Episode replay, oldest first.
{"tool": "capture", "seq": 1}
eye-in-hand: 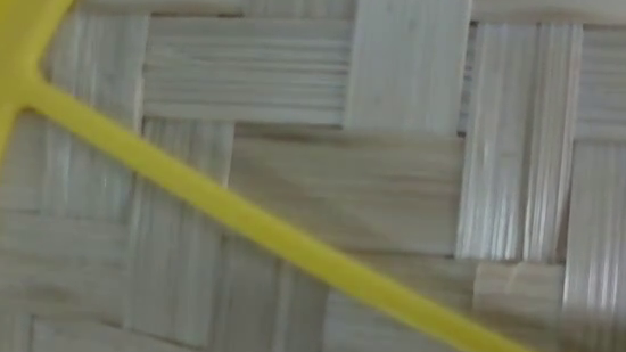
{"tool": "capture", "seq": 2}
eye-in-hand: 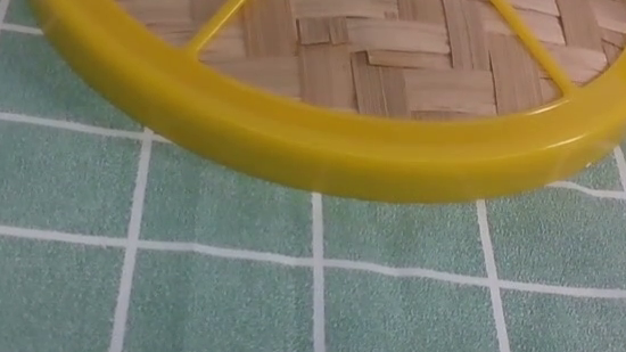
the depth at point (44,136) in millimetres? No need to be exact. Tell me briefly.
Depth: 283 millimetres.

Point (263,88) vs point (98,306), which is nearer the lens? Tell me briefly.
It looks like point (98,306) is nearer.

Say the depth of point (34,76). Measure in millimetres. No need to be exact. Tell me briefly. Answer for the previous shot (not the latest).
I'd estimate 152 millimetres.

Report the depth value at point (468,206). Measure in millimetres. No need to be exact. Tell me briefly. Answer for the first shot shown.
I'd say 140 millimetres.

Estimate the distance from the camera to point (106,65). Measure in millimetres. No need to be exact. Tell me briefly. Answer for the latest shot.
Its depth is about 291 millimetres.

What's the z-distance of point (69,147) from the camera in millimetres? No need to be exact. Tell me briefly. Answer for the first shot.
It's 153 millimetres away.

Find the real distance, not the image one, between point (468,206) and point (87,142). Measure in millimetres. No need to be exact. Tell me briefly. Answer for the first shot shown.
roughly 57 millimetres

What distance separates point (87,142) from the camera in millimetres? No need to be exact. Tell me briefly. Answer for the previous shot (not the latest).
152 millimetres or so.

